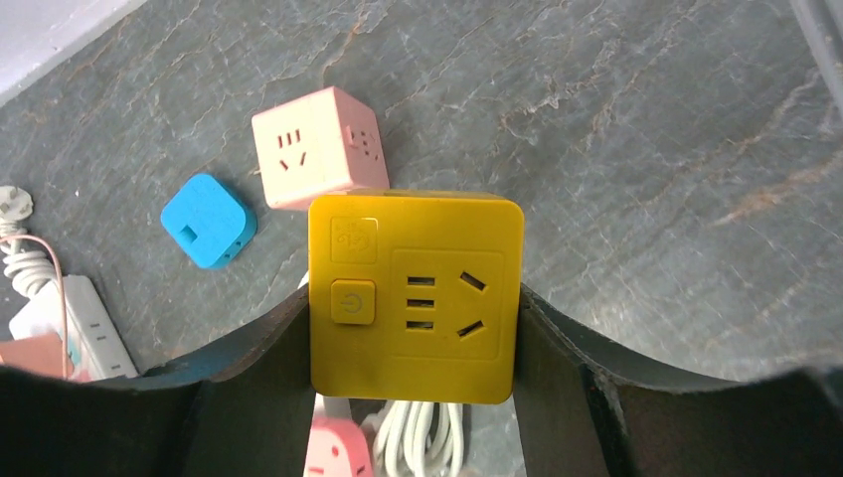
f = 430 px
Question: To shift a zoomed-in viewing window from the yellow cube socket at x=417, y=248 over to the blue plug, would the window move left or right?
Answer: left

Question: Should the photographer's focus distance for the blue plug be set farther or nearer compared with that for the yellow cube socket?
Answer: farther

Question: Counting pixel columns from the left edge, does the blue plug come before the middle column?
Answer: yes

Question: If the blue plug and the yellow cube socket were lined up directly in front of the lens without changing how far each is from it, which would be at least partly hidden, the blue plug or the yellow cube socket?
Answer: the blue plug

